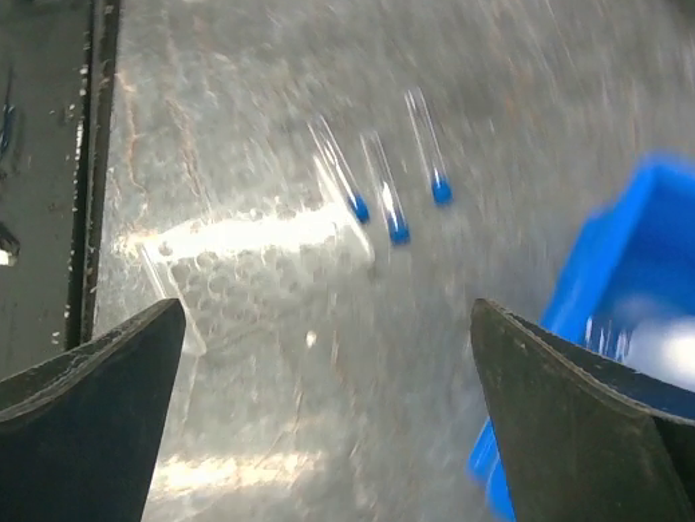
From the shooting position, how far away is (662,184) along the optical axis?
0.908ft

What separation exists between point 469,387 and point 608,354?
88mm

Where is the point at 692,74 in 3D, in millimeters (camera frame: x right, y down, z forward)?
(249, -135, 377)

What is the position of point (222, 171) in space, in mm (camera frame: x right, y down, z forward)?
(-90, -65, 375)

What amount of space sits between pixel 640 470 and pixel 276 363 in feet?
0.939

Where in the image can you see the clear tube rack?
[162,275]

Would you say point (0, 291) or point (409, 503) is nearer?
point (409, 503)

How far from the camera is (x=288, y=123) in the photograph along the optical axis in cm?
38.1

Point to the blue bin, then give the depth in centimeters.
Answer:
[656,285], 33.8 centimeters

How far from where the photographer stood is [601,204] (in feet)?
1.174

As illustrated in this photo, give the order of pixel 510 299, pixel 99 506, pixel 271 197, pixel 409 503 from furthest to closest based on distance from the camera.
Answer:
pixel 271 197 → pixel 510 299 → pixel 409 503 → pixel 99 506

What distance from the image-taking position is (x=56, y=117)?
0.390m

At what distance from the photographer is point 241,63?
395 mm

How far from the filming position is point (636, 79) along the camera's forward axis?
378 millimetres

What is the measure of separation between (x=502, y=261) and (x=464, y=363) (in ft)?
0.238

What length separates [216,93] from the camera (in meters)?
0.390

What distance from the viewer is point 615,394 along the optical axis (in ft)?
0.276

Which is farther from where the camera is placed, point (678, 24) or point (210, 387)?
point (678, 24)
